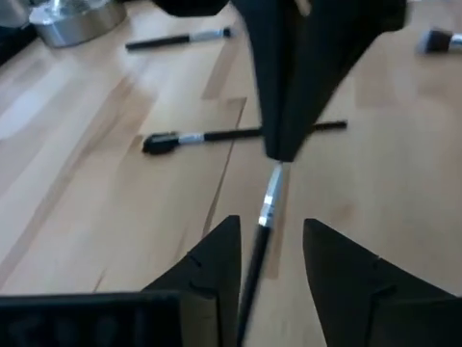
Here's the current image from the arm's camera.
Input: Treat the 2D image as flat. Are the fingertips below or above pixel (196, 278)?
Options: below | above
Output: above
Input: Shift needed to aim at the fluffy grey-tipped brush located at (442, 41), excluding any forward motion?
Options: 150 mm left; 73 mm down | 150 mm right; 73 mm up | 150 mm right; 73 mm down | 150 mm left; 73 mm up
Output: 150 mm right; 73 mm up
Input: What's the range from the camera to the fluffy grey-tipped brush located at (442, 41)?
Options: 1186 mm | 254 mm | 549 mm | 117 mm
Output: 254 mm
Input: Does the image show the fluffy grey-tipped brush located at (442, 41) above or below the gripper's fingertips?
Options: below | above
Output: above
